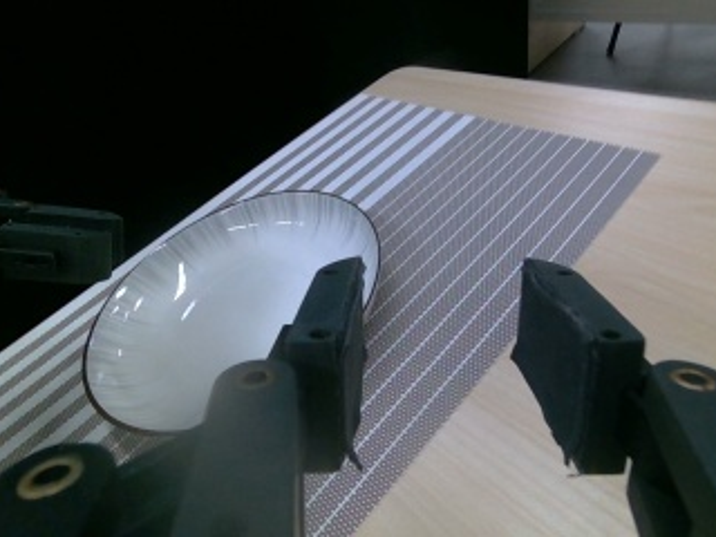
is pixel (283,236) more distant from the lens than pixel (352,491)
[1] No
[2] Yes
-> 2
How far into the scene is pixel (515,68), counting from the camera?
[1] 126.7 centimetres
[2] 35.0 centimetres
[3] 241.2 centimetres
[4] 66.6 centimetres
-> 1
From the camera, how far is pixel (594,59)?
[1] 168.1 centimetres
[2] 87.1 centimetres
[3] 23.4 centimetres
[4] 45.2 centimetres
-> 1
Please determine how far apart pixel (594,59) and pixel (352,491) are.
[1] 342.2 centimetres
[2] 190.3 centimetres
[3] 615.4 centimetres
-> 2
